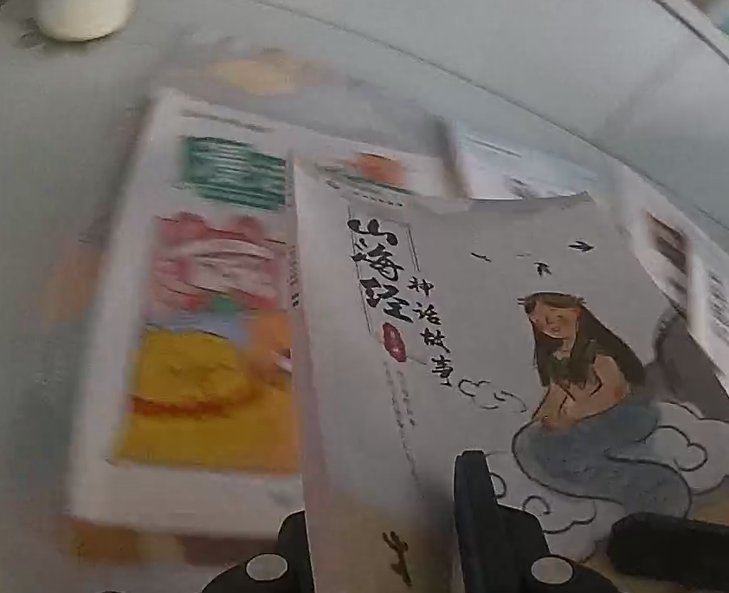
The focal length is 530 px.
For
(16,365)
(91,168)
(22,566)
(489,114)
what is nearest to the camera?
(22,566)

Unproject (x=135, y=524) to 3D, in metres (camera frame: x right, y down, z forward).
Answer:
(-0.076, 0.072, 0.150)

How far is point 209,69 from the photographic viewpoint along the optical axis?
0.977ft

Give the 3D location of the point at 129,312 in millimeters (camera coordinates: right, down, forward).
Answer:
(-91, 5, 191)

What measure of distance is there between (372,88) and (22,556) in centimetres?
34.3

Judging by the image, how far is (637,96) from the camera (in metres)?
0.442

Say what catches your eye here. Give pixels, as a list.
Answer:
- grey book (503,361)

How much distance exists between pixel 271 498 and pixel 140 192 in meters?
0.145

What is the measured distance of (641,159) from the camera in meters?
0.503

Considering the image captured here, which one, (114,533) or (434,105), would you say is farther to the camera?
(434,105)

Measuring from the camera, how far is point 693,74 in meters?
0.411

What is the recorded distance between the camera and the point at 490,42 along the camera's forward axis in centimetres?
41.0

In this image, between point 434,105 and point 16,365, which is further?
point 434,105

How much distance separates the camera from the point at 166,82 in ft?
0.909

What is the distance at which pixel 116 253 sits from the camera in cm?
20.2

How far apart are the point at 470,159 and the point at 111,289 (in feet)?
0.829

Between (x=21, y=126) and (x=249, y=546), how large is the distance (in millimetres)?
226

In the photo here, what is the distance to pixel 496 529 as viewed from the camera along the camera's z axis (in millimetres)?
92
